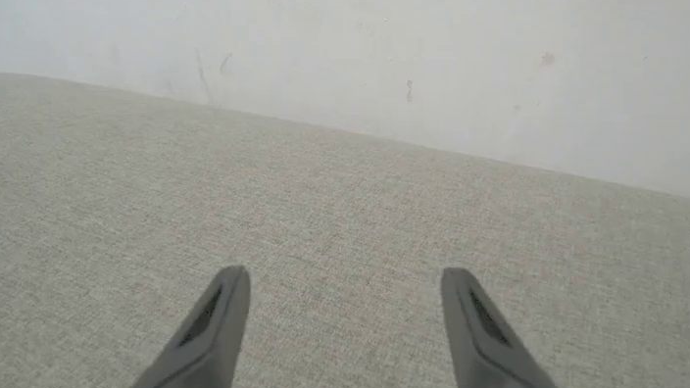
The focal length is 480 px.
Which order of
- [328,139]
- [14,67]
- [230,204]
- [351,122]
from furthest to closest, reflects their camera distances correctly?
[14,67] → [351,122] → [328,139] → [230,204]

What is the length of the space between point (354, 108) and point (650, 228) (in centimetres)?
34.8

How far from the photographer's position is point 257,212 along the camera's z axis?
0.768ft

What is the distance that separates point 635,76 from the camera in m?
0.408

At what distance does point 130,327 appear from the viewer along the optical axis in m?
0.164

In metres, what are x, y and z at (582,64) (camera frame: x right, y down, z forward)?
(0.205, -0.112, 0.421)

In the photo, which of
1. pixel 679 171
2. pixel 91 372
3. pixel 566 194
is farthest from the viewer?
pixel 679 171

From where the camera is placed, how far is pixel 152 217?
0.227 m

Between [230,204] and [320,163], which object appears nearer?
[230,204]

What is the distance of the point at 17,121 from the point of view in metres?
0.347

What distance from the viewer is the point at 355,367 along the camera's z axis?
151mm

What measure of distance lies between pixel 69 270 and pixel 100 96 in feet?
0.912

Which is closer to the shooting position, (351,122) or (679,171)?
(679,171)

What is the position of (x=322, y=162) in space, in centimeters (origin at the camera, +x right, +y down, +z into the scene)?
(-1.4, -1.9, 29.6)

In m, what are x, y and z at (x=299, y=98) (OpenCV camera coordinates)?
(-0.053, -0.109, 0.565)

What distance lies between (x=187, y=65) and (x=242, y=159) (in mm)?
371

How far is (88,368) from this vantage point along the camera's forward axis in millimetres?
149

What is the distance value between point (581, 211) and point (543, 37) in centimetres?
22.7

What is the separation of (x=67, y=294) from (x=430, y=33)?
15.37 inches

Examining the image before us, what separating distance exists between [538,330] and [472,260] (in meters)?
0.045

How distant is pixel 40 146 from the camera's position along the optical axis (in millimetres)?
299

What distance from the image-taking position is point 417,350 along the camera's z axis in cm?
15.9

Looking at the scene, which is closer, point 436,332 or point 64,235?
point 436,332
